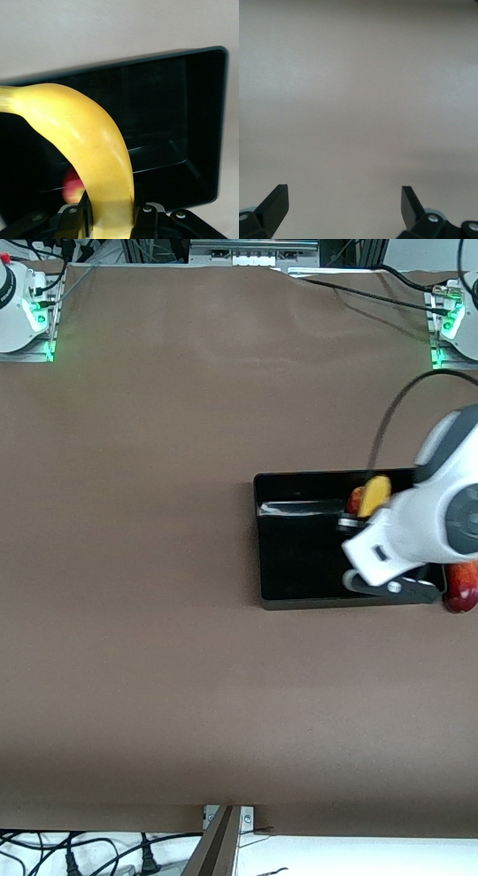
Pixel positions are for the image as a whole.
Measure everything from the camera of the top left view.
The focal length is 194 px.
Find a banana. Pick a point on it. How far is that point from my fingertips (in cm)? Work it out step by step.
Where the fingertips would meet: pixel (115, 194), depth ≈ 16.4 cm
Banana: pixel (91, 150), depth ≈ 10.5 cm
Ahead = object depth - fingertip depth = 10.5 - 16.4 = -5.9 cm
Right of the fingertips ≈ -0.9 cm
Down from the fingertips ≈ -4.7 cm
Straight-line distance = √(ahead² + right² + down²) = √((-5.9)² + (-0.9)² + (-4.7)²) = 7.6 cm
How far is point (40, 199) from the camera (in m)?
0.361
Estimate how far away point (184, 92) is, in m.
0.332
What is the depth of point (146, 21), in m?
0.279
